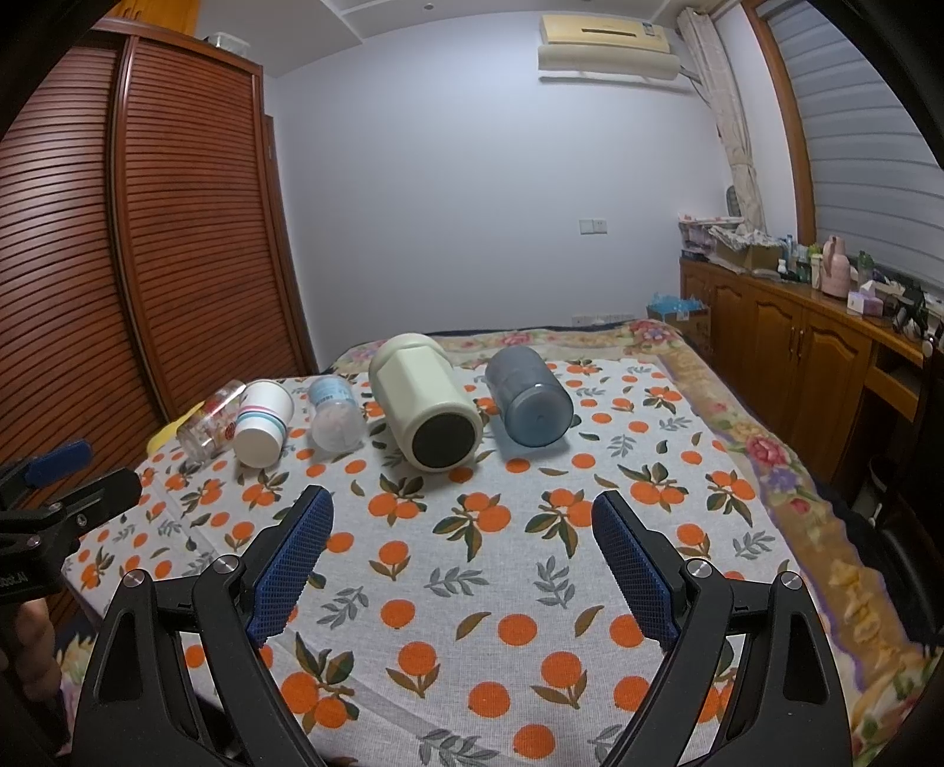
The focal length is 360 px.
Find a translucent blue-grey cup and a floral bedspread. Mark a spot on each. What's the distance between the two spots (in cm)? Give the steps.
Translucent blue-grey cup: pixel (532, 400), depth ~ 29.8 cm
Floral bedspread: pixel (464, 624), depth ~ 17.2 cm
Gap across the image ~ 13.4 cm
Depth gap = 29.8 - 17.2 = 12.6 cm
Straight-line distance = sqrt(gap across the image**2 + depth gap**2) = sqrt(13.4**2 + 12.6**2) = 18.4 cm
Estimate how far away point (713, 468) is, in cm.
24.9
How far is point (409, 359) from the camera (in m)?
0.335
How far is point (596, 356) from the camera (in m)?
1.199
